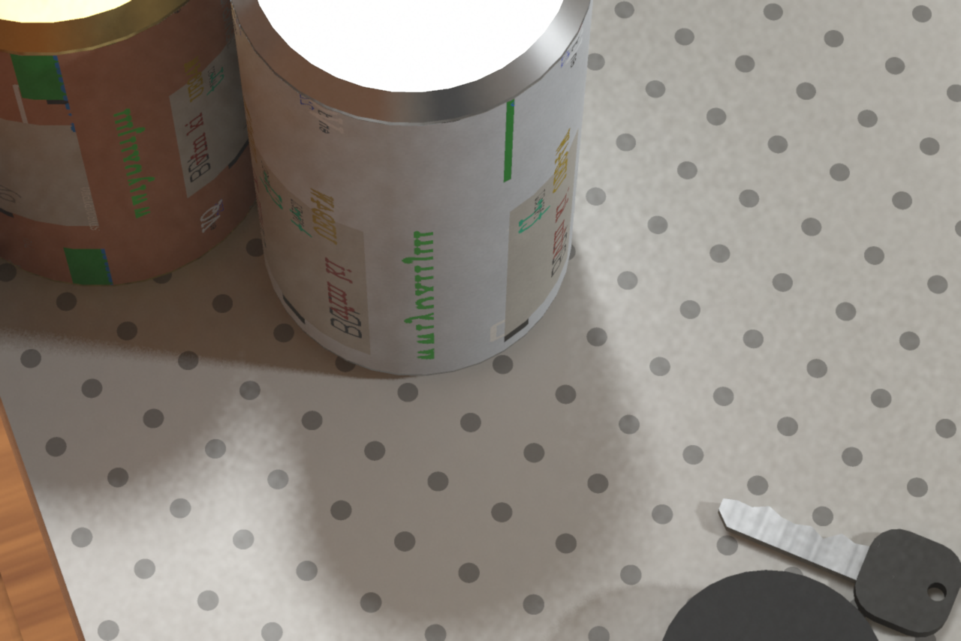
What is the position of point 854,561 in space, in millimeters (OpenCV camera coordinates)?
(76, 49, 611)

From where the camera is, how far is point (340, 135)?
0.531 meters

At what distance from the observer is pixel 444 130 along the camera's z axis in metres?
0.525

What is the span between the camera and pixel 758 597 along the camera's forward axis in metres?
0.596

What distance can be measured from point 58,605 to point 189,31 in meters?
0.213

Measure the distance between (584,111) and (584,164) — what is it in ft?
0.042

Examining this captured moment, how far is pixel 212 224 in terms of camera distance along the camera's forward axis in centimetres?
62.7

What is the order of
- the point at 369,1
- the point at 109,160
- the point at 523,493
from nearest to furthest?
1. the point at 369,1
2. the point at 109,160
3. the point at 523,493

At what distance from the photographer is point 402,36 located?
0.524 metres

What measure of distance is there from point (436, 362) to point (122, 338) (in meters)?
0.068

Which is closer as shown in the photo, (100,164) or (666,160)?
(100,164)

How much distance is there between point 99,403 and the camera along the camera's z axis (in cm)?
62.7

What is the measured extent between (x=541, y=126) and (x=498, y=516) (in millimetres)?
106

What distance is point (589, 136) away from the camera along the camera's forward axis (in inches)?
25.73

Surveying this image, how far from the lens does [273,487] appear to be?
2.033 feet

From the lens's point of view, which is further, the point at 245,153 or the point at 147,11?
the point at 245,153

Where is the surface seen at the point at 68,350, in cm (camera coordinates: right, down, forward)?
(-8.7, 0.6, 63.2)

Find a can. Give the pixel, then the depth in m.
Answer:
(414, 168), 0.538 m
